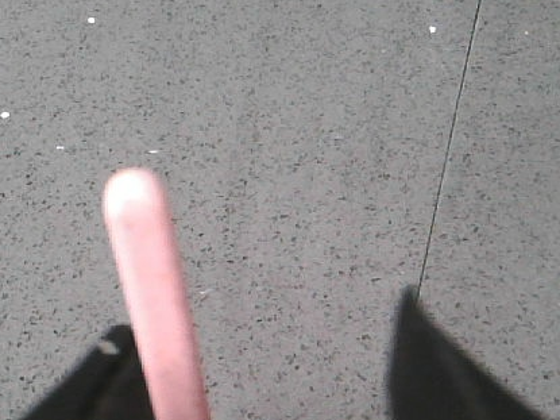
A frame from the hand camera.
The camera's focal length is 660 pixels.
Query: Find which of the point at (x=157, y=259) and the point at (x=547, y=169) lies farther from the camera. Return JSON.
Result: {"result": "point at (x=547, y=169)"}
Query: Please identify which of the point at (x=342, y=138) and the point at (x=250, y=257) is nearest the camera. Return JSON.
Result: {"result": "point at (x=250, y=257)"}
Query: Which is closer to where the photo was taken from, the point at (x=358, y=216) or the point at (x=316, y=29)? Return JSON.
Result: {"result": "point at (x=358, y=216)"}
